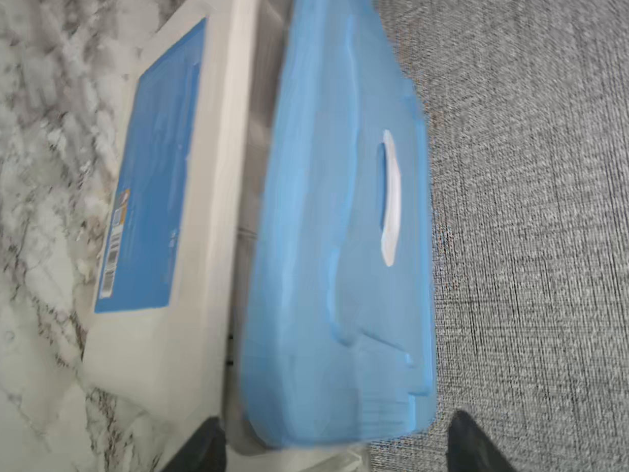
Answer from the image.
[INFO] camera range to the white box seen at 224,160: 0.176 m
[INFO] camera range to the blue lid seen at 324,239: 0.191 m
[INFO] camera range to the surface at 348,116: 0.238 m
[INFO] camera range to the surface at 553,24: 0.460 m
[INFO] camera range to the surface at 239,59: 0.188 m
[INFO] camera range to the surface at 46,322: 0.239 m
